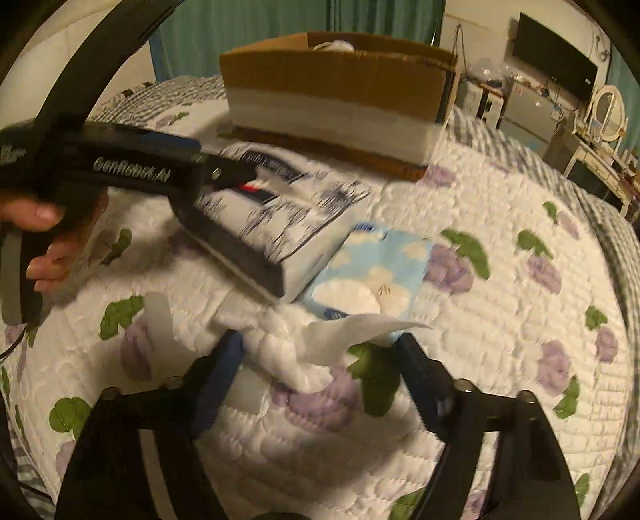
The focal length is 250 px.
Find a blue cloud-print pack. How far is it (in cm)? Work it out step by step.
Pixel: (376, 271)
Opposite edges: (329, 262), (416, 293)
Apparent size = sqrt((416 - 329)^2 + (293 - 262)^2) = 92 px
Physical size: about 4.9 cm
Distance = focal length * physical size / apparent size = 250 * 4.9 / 92 = 13.3 cm
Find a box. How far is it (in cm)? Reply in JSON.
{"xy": [376, 105], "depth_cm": 15.4}
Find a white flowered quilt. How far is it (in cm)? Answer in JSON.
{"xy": [516, 299], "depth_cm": 13.5}
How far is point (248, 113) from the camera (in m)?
0.209
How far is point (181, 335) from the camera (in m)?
0.126
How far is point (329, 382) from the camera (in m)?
0.107
